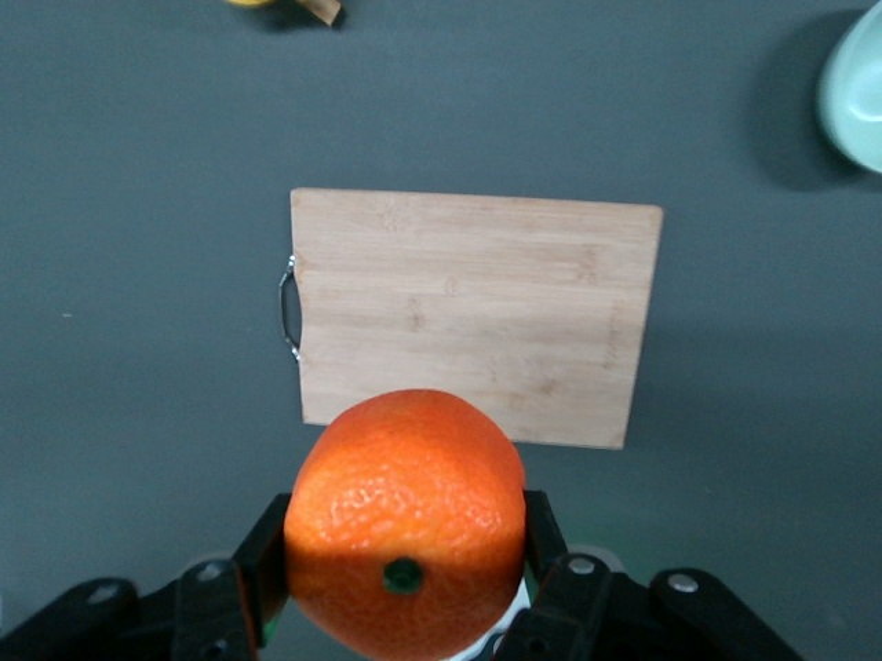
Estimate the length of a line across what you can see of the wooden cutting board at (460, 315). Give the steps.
Actual span ~ 32.5 cm
Opposite edges: (301, 306), (643, 327)
Apparent span = sqrt((643 - 301)**2 + (327 - 306)**2) = 343 px
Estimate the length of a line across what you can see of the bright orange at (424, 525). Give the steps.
Actual span ~ 6.0 cm
Opposite edges: (284, 525), (524, 525)
Apparent span = 524 - 284 = 240 px
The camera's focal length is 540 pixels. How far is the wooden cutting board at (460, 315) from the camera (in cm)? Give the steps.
Depth = focal length * actual span / apparent span = 540 * 32.5 / 343 = 51.2 cm
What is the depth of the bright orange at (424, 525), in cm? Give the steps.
Depth = focal length * actual span / apparent span = 540 * 6.0 / 240 = 13.5 cm
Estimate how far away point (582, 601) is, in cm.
10.1
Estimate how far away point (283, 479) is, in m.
0.597
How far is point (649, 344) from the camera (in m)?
0.510
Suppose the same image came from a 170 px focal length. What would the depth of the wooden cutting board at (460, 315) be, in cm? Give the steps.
Depth = focal length * actual span / apparent span = 170 * 32.5 / 343 = 16.1 cm
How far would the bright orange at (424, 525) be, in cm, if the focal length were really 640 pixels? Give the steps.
Depth = focal length * actual span / apparent span = 640 * 6.0 / 240 = 16.0 cm
